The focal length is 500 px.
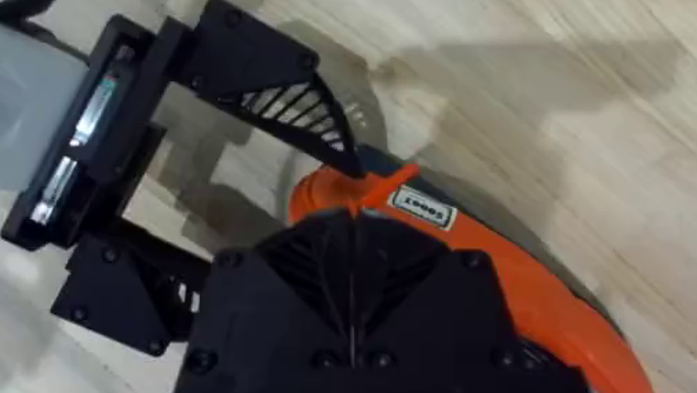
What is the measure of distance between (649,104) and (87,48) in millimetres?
353

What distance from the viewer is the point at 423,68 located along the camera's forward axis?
0.996ft

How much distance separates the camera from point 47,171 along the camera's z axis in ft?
0.637

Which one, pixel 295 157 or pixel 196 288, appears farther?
pixel 295 157

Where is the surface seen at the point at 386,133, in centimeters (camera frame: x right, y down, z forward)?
(2.4, -4.0, 31.4)

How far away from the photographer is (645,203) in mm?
299

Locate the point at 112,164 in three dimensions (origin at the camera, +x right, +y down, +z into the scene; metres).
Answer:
(-0.092, -0.012, 0.195)

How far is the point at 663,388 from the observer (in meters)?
0.316

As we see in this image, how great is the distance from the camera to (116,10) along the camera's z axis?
32.5 cm

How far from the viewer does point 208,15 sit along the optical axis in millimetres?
208

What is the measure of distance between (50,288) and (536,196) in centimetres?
34.4

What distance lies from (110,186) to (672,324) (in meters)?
0.323

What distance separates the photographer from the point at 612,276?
309 millimetres

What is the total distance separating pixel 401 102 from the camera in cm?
30.9

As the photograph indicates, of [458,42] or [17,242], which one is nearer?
[17,242]

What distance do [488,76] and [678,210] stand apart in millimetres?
137

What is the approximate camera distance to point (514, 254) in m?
0.261

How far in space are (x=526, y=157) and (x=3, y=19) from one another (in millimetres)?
265

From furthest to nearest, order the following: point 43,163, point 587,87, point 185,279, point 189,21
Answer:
point 189,21, point 587,87, point 185,279, point 43,163

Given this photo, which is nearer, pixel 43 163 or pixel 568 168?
pixel 43 163

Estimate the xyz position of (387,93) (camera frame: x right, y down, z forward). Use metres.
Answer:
(0.024, -0.064, 0.309)

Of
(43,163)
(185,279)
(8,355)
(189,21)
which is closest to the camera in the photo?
(43,163)

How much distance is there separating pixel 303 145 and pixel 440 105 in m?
0.109
